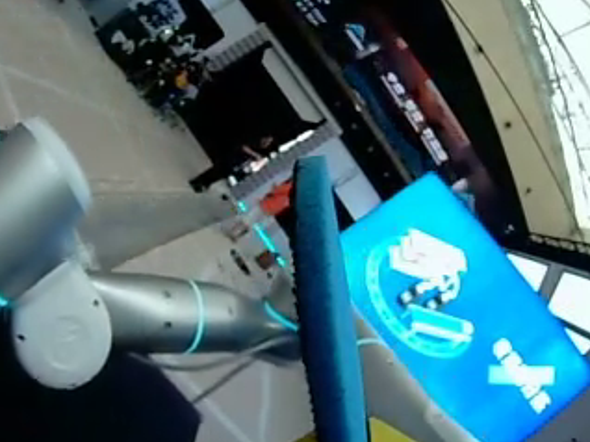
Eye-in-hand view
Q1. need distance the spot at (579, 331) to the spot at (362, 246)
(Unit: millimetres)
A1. 2514 mm

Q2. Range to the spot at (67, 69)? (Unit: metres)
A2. 3.785 m

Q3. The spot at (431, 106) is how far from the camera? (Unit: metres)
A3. 7.176 m

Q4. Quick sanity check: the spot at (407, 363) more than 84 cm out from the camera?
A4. yes

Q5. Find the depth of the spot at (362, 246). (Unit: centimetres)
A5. 149.9 cm

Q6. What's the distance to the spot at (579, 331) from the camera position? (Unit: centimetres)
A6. 258.1 cm

